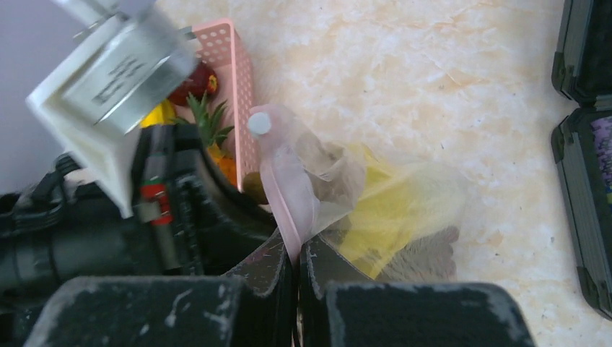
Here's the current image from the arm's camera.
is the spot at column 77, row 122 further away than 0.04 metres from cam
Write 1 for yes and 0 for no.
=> 1
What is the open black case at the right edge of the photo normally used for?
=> Storing and carrying items
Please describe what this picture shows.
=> A dark gripper is at a translucent bag with yellow and grey contents on a light, marble-patterned surface, with a pink basket of fruit-like items at the upper left and an open black case at the right.
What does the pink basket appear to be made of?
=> Plastic
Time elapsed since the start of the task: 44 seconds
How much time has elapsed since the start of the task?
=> The elapsed time is 44 seconds.
